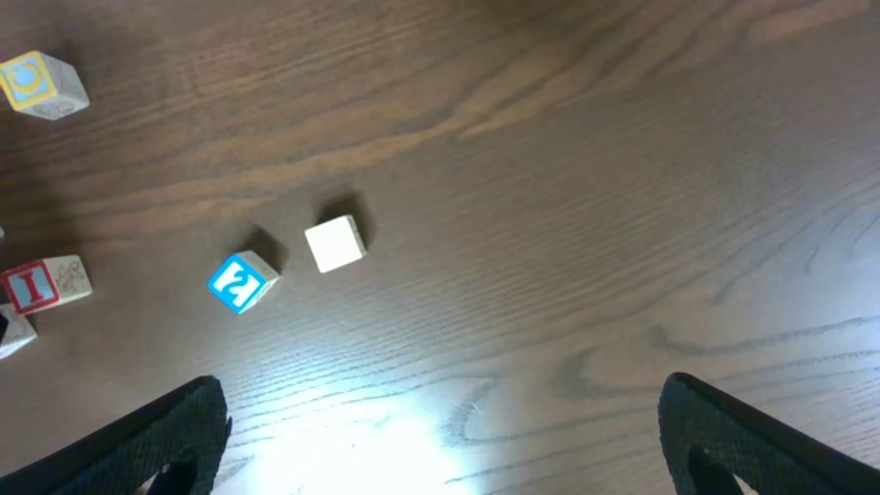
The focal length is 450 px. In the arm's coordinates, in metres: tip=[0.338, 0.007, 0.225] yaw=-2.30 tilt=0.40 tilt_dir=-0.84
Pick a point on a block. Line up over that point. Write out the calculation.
Block: at (41, 83)
Spot straight below the gripper: (422, 282)
Gap right in the picture ≈ -0.241 m
Gap up in the picture ≈ 0.130 m
Picture right, in the arm's axes = (cos(yaw), sin(yaw)) = (cos(-2.30), sin(-2.30)) = (-0.666, -0.746)
Picture up, in the arm's axes = (-sin(yaw), cos(yaw)) = (0.746, -0.666)
Move = gap right · picture right + gap up · picture up = -0.241 · (-0.666, -0.746) + 0.130 · (0.746, -0.666) = (0.257, 0.093) m
New position = tip + move = (0.338, 0.007) + (0.257, 0.093) = (0.595, 0.100) m
Length of the move = √(0.257² + 0.093²) = 0.273 m
Lined up already (within 0.02 m)? 0.273 ≥ 0.02, so no
